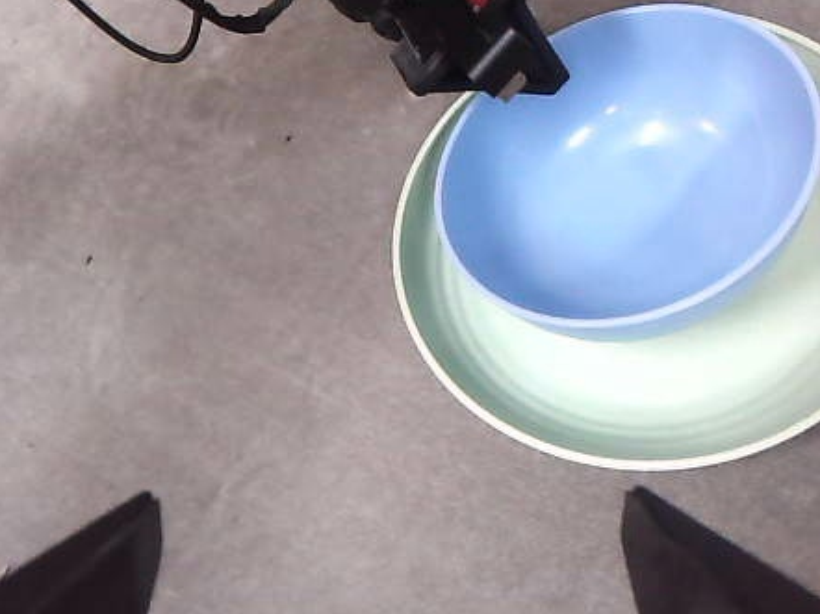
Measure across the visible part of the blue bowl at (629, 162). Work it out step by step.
Physical size: about 13.7 cm
Edges: (486, 290), (791, 51)
Size in pixels = sqrt((791 - 486)^2 + (290 - 51)^2) = 387 px
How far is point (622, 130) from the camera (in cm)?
35.8
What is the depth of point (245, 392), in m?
0.38
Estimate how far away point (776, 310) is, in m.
0.32
